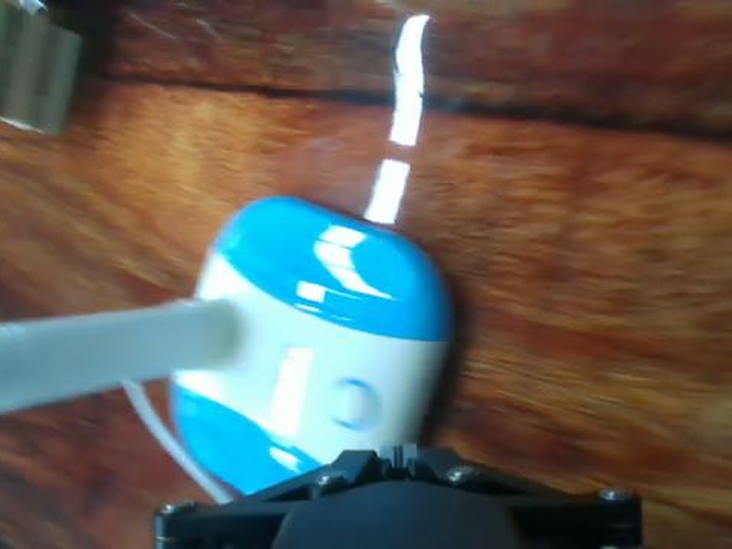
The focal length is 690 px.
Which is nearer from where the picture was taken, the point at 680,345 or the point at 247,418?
the point at 680,345

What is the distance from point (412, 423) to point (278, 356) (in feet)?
0.27

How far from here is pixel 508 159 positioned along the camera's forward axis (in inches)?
13.53

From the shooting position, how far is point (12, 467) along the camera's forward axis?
562 mm

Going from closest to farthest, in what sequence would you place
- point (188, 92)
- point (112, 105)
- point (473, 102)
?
point (473, 102)
point (188, 92)
point (112, 105)

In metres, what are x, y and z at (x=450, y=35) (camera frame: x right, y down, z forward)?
(0.044, -0.125, 0.359)

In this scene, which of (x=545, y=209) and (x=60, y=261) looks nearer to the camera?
(x=545, y=209)

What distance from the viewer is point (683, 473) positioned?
0.31m

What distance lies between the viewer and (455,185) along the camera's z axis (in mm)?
360

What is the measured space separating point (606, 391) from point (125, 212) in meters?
0.34

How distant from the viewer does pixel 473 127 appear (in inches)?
13.92

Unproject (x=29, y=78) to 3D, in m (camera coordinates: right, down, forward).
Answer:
(-0.232, -0.136, 0.494)

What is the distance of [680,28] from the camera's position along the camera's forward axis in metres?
0.30

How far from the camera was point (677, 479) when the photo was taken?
12.14 inches

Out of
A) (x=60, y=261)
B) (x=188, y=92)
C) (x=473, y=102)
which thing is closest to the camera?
(x=473, y=102)

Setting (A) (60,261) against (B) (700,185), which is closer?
(B) (700,185)

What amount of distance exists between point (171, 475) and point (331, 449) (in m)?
0.16

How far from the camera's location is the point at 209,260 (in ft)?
1.48

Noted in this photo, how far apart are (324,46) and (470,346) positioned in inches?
7.58

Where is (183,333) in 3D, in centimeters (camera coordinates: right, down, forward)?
(-9.5, 3.1, 36.8)

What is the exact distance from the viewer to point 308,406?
37.1 cm

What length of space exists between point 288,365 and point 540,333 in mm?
135

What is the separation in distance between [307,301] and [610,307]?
156mm
